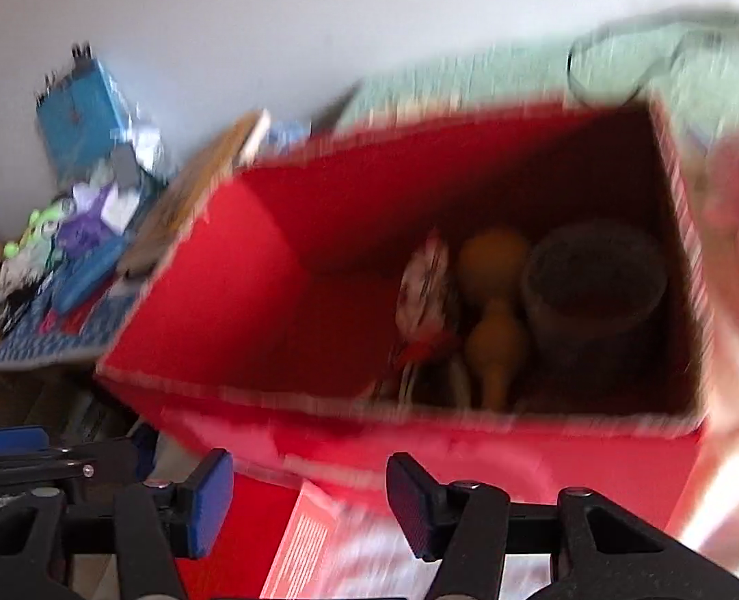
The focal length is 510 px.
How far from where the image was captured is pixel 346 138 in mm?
309

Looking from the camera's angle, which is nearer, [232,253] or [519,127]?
[519,127]

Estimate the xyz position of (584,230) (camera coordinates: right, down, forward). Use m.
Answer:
(0.125, -0.041, 0.276)

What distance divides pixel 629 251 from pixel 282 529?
246 mm

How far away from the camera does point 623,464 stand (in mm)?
136

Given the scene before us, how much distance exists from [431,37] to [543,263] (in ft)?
1.653

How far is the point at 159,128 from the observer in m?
0.879

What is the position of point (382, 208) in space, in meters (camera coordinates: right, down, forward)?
(0.010, -0.063, 0.349)

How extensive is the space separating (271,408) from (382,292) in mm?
221

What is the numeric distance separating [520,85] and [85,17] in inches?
28.89

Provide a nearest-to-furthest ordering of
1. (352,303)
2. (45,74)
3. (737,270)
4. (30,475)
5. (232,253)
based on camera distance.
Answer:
(30,475)
(737,270)
(232,253)
(352,303)
(45,74)

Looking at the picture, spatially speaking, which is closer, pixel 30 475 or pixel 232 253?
pixel 30 475

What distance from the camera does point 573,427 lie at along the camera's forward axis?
134mm

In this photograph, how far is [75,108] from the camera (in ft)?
2.656

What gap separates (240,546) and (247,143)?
1.766 feet

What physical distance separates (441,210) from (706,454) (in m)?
0.222

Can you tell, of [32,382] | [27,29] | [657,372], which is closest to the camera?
[657,372]

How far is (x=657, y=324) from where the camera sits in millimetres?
228

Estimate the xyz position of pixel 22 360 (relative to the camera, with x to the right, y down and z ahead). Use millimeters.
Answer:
(-543, 88, 663)

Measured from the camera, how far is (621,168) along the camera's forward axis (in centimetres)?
26.0

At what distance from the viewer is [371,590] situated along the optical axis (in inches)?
9.59

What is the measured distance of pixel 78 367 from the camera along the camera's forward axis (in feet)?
1.941
